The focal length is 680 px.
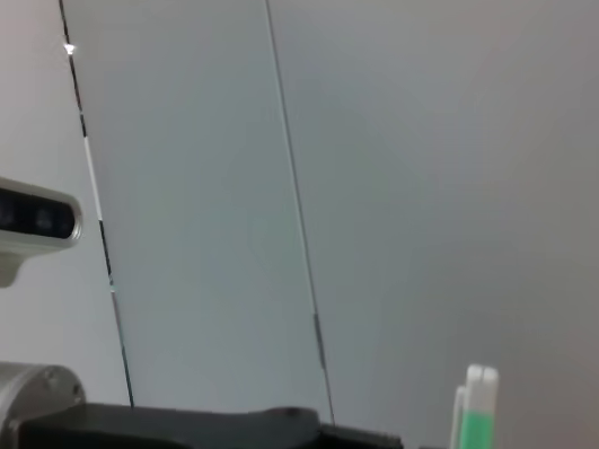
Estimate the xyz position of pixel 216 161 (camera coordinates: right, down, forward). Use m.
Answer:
(-0.082, -0.061, 0.669)

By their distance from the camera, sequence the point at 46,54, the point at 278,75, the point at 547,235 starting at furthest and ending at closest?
the point at 46,54 > the point at 278,75 > the point at 547,235

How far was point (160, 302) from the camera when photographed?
0.81 meters

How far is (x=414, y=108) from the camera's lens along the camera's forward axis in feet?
1.55

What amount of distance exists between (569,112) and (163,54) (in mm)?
450

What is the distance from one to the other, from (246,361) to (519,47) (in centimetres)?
40.9

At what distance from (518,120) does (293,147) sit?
0.692 feet

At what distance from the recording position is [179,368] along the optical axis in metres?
0.79

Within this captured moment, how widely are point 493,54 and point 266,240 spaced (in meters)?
0.28

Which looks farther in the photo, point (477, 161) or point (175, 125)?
point (175, 125)

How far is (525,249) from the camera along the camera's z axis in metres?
0.42

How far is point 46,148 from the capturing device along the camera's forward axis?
850 mm

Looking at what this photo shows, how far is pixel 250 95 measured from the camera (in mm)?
610

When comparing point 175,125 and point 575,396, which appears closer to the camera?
point 575,396

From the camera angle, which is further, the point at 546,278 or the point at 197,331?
the point at 197,331

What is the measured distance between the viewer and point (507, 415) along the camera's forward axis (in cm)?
45.1

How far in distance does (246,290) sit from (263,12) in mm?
258

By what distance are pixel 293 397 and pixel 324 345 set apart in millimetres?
76

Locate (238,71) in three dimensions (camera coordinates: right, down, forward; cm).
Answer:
(-5.5, -13.8, 61.7)

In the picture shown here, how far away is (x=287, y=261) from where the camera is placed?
0.61 metres

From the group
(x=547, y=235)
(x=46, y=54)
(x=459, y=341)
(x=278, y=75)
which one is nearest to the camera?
(x=547, y=235)

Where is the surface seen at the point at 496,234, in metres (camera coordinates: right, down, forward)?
(0.125, 0.006, 0.436)

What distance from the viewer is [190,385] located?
30.84 inches
